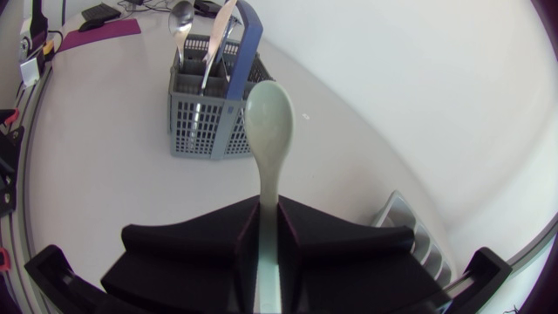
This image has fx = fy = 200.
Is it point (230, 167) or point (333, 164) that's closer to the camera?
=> Point (230, 167).
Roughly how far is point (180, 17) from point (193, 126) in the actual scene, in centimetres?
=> 16.6 cm.
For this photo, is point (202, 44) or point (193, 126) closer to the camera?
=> Point (193, 126).
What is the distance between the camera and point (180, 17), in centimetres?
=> 22.2 cm.
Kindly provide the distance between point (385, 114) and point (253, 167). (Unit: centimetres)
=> 51.7 cm.
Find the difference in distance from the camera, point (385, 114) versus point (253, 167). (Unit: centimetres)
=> 26.5 cm.
